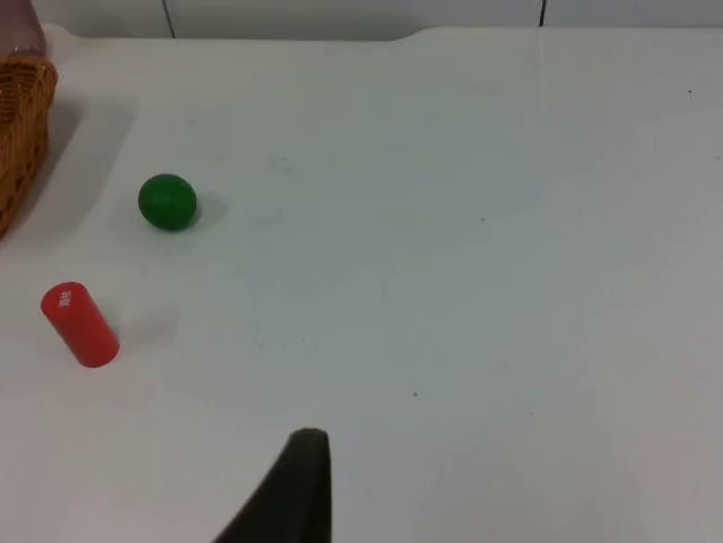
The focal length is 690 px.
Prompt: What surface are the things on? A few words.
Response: A plain white tabletop

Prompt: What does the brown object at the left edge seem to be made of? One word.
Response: Wicker

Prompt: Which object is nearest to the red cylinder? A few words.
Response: The green ball

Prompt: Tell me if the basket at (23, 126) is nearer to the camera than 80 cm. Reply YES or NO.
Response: YES

